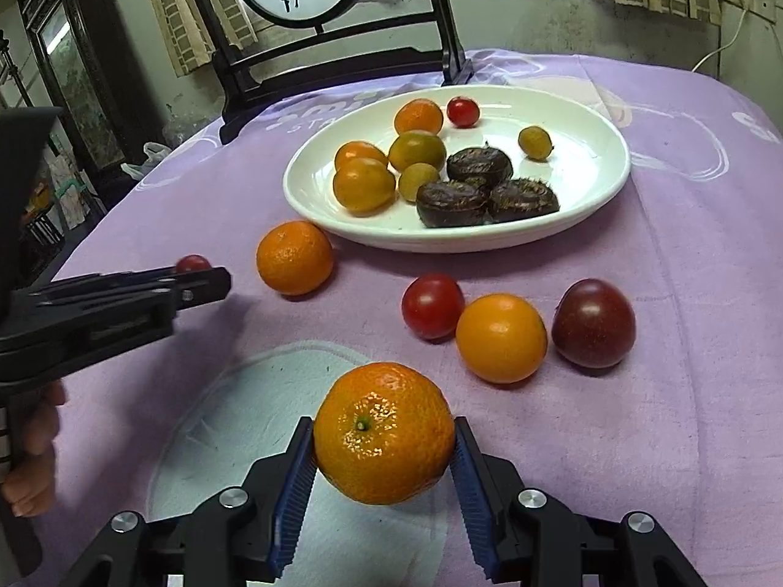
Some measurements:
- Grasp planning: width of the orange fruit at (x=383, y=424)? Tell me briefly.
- Best guess: 4.0 centimetres.
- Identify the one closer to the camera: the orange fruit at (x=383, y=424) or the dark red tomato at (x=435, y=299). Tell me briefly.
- Looks like the orange fruit.
